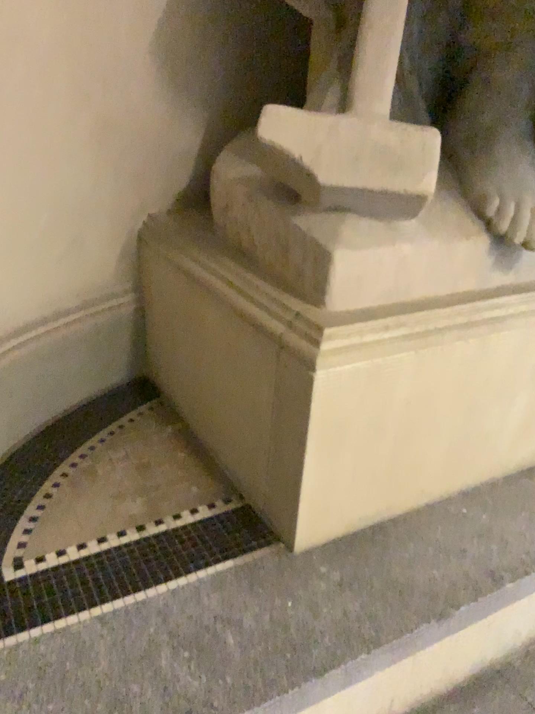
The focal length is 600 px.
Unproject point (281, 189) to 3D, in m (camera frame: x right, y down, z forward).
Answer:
(0.03, -0.37, 1.35)

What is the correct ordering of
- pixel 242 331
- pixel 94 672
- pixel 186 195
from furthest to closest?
1. pixel 186 195
2. pixel 242 331
3. pixel 94 672

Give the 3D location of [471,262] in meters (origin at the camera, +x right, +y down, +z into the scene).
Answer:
(0.45, -0.21, 1.34)

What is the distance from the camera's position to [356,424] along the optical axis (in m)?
1.22

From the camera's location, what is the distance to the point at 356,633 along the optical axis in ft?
3.64

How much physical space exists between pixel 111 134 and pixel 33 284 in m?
0.47

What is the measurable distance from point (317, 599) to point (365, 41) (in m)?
1.10

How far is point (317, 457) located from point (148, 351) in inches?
34.9

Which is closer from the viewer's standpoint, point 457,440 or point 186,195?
point 457,440

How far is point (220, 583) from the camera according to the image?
1.20m

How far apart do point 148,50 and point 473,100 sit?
2.91 ft

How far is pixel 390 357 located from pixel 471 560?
1.61ft

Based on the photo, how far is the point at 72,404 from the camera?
176cm

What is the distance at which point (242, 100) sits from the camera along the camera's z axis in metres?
1.95

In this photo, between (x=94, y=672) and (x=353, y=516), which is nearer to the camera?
(x=94, y=672)

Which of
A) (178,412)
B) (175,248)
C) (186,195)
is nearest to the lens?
(175,248)

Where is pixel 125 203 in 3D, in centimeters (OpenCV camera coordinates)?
(-42, -44, 176)

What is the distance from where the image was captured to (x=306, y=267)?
1212 millimetres

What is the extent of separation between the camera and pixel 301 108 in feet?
5.74

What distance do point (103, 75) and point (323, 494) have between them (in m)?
1.20

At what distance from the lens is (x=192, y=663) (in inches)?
40.6

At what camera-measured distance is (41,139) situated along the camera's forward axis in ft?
4.84

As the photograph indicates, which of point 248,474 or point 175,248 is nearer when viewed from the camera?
point 248,474
